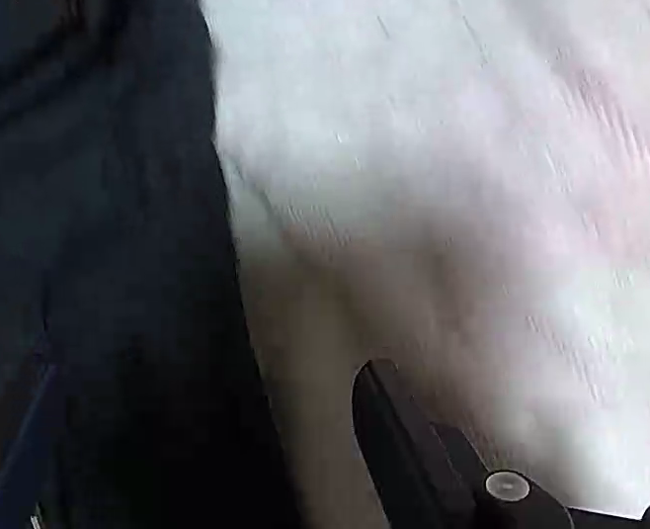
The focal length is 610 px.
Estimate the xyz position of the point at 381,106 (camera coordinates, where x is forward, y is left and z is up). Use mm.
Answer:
(181, -18, 48)

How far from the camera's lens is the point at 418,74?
183 millimetres

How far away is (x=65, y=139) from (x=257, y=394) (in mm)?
129

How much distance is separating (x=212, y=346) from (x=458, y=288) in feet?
0.220

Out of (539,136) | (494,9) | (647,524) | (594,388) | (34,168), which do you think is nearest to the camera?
(647,524)

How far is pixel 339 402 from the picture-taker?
0.491ft

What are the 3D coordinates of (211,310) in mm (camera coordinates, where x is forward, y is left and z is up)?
(168, 31, -13)

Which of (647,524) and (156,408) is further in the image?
(156,408)

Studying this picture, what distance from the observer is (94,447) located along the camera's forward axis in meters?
0.157

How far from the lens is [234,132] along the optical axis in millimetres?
197

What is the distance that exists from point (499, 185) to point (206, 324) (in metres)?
0.088

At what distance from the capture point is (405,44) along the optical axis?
0.624ft

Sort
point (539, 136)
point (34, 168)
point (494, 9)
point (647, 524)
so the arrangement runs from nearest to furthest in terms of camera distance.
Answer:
point (647, 524), point (539, 136), point (494, 9), point (34, 168)

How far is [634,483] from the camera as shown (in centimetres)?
11.7

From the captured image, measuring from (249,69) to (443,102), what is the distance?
7.4cm

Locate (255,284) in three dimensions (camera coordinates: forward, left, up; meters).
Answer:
(0.171, 0.019, -0.006)

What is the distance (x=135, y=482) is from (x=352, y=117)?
123 millimetres

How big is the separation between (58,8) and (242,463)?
0.193m

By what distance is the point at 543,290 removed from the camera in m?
0.140

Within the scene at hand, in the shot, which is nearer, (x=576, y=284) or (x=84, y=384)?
(x=576, y=284)

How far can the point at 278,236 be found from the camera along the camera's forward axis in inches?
6.83

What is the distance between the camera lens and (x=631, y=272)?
13.4cm

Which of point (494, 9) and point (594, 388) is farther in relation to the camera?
point (494, 9)
